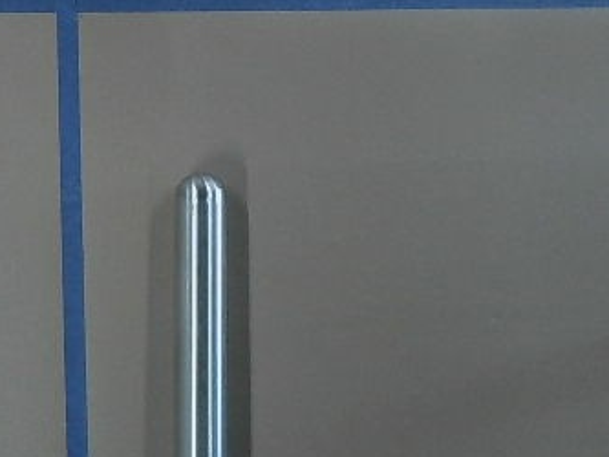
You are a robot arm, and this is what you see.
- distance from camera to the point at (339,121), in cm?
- 41.5 cm
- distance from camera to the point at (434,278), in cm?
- 42.7 cm
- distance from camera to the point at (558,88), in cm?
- 43.4 cm
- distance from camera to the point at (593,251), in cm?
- 44.1 cm
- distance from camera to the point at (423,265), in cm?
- 42.6 cm
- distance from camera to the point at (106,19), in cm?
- 39.3 cm
